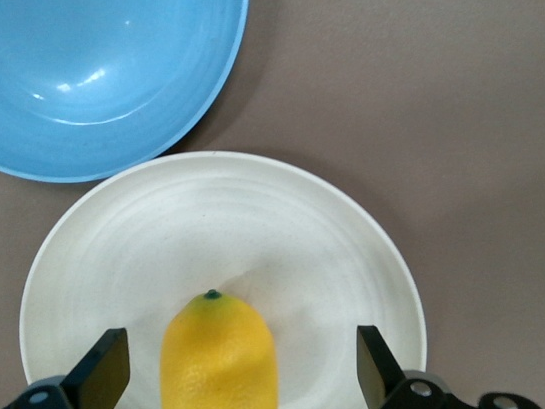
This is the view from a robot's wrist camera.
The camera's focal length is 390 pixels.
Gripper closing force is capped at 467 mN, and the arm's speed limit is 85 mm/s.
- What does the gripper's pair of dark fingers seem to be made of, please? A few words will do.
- Black plastic or metal
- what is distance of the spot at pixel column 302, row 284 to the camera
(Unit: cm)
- Depth: 22.4 cm.
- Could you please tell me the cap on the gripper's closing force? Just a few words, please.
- 467 mN
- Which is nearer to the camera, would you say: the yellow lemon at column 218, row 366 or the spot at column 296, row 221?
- The yellow lemon is closest.
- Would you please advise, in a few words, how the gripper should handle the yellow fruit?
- Grip gently around its sides
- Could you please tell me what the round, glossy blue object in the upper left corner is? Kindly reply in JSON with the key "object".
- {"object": "bowl"}
